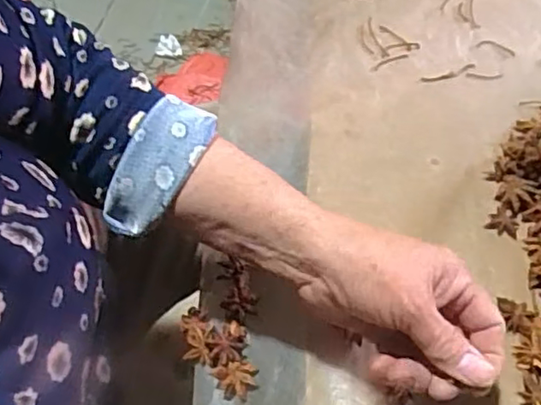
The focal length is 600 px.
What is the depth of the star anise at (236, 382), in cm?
41.3
